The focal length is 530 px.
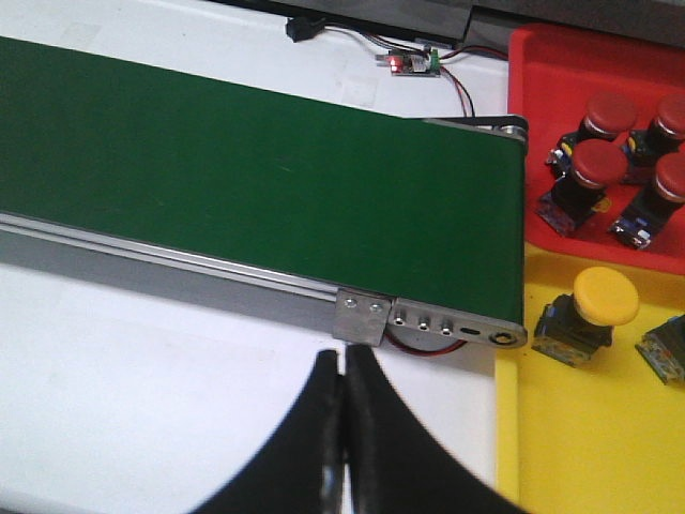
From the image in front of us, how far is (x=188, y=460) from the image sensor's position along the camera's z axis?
1.044ft

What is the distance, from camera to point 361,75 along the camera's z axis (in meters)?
0.516

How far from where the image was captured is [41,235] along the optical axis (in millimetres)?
329

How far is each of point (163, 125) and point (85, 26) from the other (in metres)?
0.248

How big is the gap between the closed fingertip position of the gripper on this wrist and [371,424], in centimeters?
3.6

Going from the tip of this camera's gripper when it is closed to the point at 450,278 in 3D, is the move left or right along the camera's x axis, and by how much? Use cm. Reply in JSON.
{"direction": "right", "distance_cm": 6.4}

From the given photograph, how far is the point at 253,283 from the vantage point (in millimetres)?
324

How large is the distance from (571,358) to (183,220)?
27.0 cm

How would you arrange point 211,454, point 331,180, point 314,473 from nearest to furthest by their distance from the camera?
point 314,473
point 211,454
point 331,180

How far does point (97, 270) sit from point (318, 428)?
0.347 meters

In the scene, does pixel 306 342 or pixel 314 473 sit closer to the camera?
pixel 314 473

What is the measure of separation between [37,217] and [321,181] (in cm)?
17.4

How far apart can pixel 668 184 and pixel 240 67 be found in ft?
1.232

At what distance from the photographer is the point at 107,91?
38.0 centimetres

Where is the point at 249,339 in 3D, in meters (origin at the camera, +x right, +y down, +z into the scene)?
(-0.061, 0.066, 0.363)

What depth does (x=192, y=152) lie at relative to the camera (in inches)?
14.02

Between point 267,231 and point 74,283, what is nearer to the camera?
point 267,231

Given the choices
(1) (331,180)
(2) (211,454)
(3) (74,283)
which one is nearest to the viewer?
(2) (211,454)

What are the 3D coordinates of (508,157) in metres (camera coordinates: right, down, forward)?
(0.120, -0.061, 0.374)

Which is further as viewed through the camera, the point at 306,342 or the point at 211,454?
the point at 306,342

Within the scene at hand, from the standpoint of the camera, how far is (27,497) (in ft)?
0.987

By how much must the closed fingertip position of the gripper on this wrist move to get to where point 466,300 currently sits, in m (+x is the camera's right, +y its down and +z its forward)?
(0.072, 0.001, 0.194)

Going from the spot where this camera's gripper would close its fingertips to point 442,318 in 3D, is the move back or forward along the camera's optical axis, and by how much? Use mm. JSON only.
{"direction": "forward", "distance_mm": 192}

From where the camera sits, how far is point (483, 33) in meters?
0.536

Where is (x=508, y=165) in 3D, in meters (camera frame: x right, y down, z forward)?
(0.119, -0.055, 0.371)

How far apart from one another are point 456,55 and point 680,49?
0.203m

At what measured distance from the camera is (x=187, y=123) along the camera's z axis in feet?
1.212
